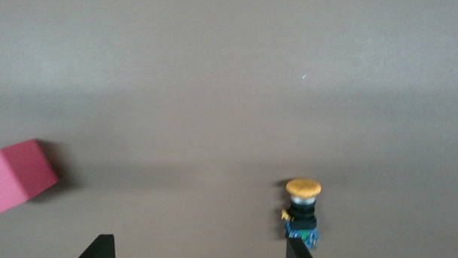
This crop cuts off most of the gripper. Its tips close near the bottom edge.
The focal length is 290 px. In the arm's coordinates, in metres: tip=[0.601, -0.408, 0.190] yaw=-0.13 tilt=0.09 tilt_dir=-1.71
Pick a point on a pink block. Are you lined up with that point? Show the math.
Pink block: at (15, 173)
Going straight down, the gripper lands at: (210, 167)
Offset right in the image ~ -0.198 m
Offset up in the image ~ 0.011 m (measured in the arm's xy plane; from this camera angle, the point appears below the landing spot)
Image right, in the arm's axes = (cos(yaw), sin(yaw)) = (cos(-0.13), sin(-0.13)) = (0.992, -0.130)
Image up, in the arm's axes = (-sin(yaw), cos(yaw)) = (0.130, 0.992)
Move = offset right * image right + offset up * image up = -0.198 * (0.992, -0.130) + 0.011 * (0.130, 0.992) = (-0.195, 0.037) m
New position = tip + move = (0.601, -0.408) + (-0.195, 0.037) = (0.406, -0.371) m
Distance to move = sqrt((-0.195)**2 + 0.037**2) = 0.198 m
Lined up (within 0.02 m)? 0.198 >= 0.02, so no
